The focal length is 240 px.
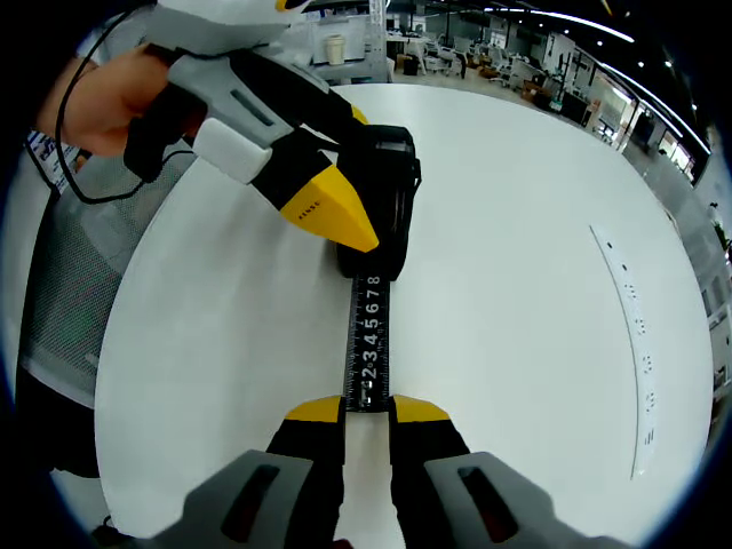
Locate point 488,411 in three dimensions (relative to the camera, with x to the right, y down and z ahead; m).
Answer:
(0.074, 0.080, 0.123)

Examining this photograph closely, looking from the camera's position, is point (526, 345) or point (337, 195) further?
point (526, 345)

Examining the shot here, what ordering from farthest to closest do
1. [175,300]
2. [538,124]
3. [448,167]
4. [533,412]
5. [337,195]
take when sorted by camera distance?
[538,124], [448,167], [175,300], [533,412], [337,195]

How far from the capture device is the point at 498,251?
18.0cm

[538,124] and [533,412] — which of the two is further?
[538,124]

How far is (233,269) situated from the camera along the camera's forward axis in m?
0.18

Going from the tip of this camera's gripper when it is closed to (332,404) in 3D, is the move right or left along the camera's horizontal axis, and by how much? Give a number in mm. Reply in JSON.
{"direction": "left", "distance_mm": 21}

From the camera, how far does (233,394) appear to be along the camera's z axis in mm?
131

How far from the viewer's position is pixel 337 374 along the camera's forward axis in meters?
0.14

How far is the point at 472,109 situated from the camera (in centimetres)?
34.4

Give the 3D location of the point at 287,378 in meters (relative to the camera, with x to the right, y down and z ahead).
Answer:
(-0.052, 0.060, 0.138)

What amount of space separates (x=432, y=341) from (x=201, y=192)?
1.027 ft

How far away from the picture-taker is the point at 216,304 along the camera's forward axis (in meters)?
0.16

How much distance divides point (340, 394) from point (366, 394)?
25 mm

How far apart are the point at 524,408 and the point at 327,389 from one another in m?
0.13

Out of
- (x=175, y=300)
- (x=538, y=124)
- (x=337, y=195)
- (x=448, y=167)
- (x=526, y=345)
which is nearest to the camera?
(x=337, y=195)

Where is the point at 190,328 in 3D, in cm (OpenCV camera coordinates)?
(-14.5, 3.7, 15.3)

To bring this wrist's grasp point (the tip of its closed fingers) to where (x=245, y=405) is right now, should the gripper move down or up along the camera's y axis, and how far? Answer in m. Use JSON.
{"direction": "down", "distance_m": 0.018}

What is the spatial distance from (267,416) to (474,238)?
20.3cm

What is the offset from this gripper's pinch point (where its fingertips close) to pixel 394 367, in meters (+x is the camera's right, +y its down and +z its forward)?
(0.010, -0.010, 0.015)

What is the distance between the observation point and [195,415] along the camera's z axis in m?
0.12

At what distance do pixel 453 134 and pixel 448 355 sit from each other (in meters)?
0.29

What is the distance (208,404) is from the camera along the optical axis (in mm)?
126

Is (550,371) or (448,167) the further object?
(448,167)

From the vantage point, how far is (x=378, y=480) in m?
0.11

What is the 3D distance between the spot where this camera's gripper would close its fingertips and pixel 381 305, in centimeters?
5.0

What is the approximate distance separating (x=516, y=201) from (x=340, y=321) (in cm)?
21.1
